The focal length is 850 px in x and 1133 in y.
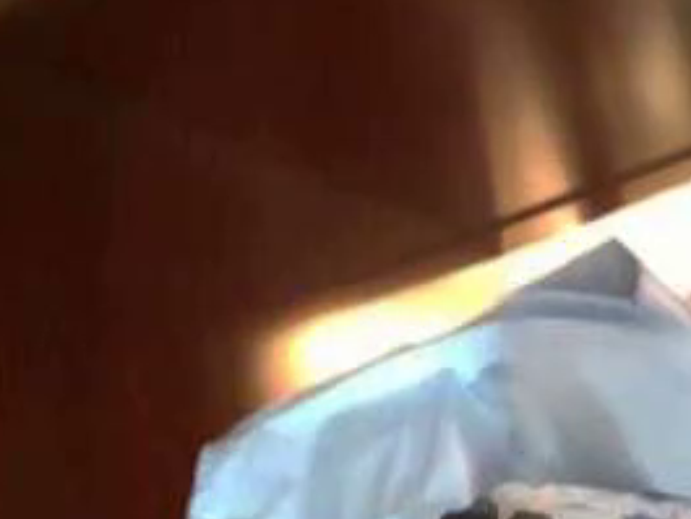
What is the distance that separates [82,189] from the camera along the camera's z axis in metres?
0.712

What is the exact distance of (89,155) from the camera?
71.8 cm

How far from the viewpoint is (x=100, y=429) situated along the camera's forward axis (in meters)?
0.695

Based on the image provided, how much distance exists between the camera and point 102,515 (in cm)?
68.3

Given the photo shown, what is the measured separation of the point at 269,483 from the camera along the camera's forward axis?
477 mm

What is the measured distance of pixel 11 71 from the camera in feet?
2.225
